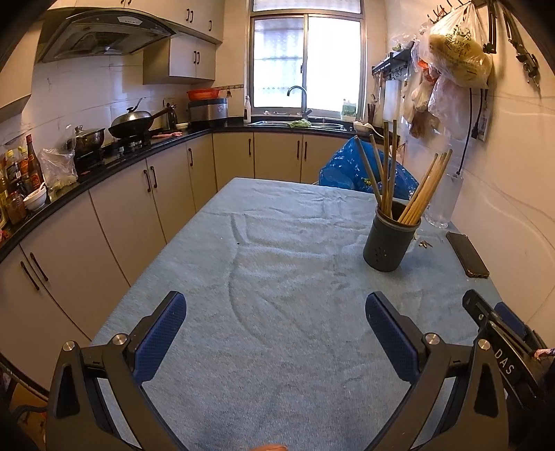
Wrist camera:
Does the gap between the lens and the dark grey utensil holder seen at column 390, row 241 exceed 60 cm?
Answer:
no
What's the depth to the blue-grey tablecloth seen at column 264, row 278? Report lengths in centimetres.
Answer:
32.1
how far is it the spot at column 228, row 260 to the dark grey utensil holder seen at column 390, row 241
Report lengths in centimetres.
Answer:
26.6
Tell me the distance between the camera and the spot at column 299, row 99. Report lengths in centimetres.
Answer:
181.7
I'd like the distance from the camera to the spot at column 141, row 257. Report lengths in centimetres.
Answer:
101.1
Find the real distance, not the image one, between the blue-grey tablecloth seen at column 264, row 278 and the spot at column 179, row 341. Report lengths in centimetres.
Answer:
15.8
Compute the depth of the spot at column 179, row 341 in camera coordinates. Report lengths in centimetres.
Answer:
21.9
